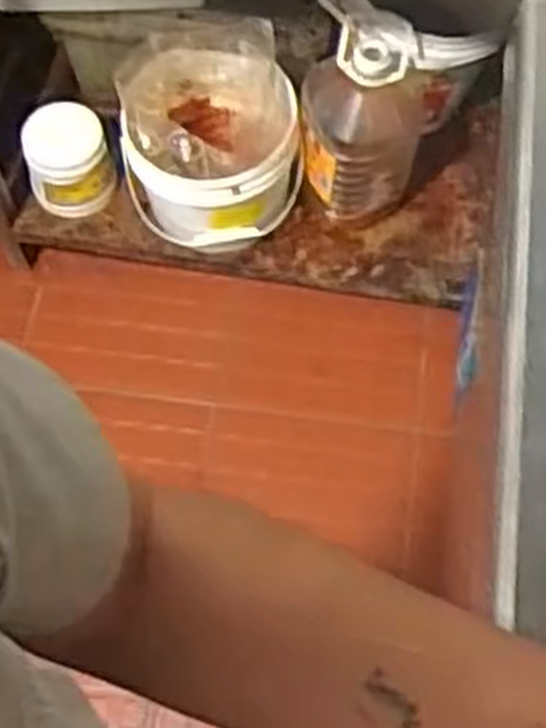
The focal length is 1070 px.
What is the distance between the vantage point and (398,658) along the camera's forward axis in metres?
0.457

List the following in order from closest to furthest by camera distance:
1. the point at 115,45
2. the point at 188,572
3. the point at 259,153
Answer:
the point at 188,572 < the point at 259,153 < the point at 115,45

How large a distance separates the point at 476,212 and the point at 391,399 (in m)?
0.315

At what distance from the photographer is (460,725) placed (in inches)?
17.75

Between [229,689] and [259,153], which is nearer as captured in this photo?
[229,689]

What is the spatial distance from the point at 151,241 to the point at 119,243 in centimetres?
5.2

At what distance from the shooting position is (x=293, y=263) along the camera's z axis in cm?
160.2

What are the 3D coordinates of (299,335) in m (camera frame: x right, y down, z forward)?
(0.044, -0.049, 1.722)

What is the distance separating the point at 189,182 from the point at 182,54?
21.3cm

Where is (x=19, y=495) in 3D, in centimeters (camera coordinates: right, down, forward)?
(-8.5, 4.3, 37.9)

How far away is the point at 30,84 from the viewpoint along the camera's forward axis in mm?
1725

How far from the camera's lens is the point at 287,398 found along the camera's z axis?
1.682 meters

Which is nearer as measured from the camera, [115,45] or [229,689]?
[229,689]

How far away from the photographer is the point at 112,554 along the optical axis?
1.438 ft

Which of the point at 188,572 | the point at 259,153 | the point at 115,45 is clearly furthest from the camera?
the point at 115,45

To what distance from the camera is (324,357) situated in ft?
5.563

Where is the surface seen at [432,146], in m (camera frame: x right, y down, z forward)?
(0.271, -0.371, 1.779)

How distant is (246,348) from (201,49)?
49.2 cm

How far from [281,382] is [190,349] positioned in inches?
6.52

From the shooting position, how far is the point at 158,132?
4.626 ft

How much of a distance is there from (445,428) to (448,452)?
0.036m

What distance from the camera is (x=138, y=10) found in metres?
1.473
